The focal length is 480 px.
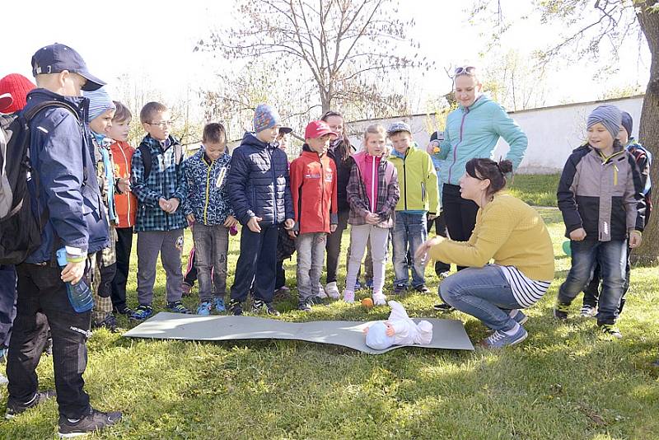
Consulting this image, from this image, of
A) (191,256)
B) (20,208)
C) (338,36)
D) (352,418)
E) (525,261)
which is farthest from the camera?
(338,36)

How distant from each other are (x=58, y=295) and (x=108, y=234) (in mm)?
441

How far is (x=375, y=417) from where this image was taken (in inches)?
114

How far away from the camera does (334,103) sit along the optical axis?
16062 mm

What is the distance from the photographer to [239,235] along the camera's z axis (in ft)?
34.9

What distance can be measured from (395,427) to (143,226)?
9.92 feet

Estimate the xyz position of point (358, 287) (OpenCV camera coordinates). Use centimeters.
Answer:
(35, 81, 576)

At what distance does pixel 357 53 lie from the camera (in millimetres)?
15750

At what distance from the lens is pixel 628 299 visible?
5.27m

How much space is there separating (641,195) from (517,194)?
605 inches

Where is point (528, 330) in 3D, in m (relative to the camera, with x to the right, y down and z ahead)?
(1.74, 0.97, 4.23)

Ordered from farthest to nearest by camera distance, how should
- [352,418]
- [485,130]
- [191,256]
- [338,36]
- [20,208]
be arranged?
[338,36] > [191,256] > [485,130] > [352,418] > [20,208]

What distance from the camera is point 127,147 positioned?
470cm

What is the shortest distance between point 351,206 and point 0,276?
10.3 ft

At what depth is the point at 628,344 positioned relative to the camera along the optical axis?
12.9ft

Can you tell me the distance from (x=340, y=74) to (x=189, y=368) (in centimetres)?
1362

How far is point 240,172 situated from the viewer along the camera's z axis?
4562mm

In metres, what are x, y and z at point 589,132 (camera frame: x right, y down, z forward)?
(2.28, -0.77, 4.26)

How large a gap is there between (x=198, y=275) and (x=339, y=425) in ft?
8.50

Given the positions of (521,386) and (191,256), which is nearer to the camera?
(521,386)

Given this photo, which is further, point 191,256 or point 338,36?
point 338,36

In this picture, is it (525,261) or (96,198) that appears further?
(525,261)

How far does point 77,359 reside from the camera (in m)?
2.68
